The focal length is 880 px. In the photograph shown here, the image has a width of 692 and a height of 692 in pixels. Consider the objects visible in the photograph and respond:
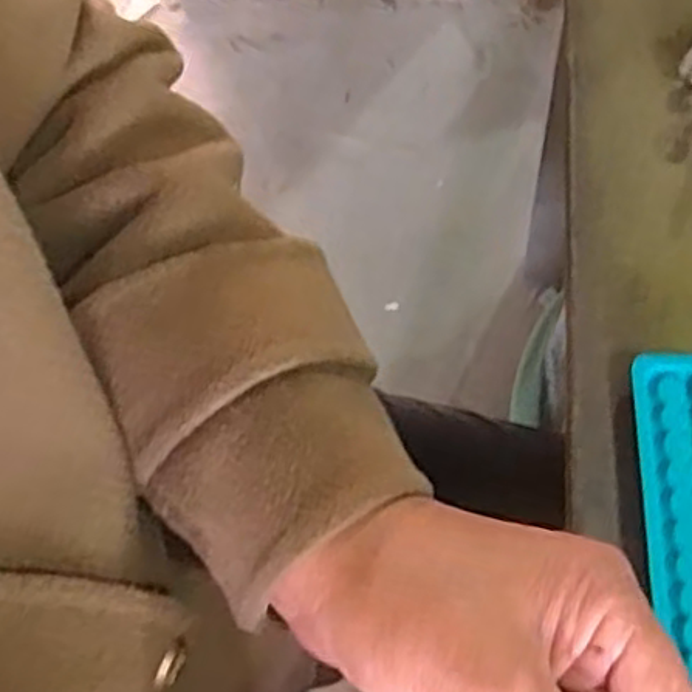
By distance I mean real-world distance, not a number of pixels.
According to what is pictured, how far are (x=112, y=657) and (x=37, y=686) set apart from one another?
2.1cm

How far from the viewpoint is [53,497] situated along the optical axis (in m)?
0.260

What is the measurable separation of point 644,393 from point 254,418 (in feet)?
0.544

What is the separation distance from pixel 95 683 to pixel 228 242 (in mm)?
128

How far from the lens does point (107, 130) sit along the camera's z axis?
0.302 meters

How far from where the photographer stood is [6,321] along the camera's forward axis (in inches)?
9.46

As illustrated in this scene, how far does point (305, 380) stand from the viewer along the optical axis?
269 mm

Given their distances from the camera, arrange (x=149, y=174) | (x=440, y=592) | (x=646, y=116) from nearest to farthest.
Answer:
(x=440, y=592), (x=149, y=174), (x=646, y=116)

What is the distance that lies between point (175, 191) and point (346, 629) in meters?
0.144

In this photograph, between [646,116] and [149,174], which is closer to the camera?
[149,174]

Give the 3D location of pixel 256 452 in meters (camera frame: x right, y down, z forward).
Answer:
(-0.022, 0.028, 0.254)

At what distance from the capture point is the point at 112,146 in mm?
302

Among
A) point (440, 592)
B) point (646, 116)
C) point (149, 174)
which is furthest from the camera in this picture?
point (646, 116)

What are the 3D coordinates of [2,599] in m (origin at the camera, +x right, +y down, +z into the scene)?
(-0.082, 0.061, 0.246)

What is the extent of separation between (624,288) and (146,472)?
20.6 centimetres

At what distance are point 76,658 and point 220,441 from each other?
0.062m

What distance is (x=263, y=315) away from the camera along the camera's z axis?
0.906 ft

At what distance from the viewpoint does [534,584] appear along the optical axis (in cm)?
23.3

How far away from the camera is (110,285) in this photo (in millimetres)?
279

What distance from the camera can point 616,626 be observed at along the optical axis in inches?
9.08

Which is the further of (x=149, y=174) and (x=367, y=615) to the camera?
(x=149, y=174)

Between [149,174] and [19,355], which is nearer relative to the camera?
[19,355]

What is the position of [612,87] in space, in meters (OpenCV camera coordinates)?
(0.129, -0.127, 0.407)
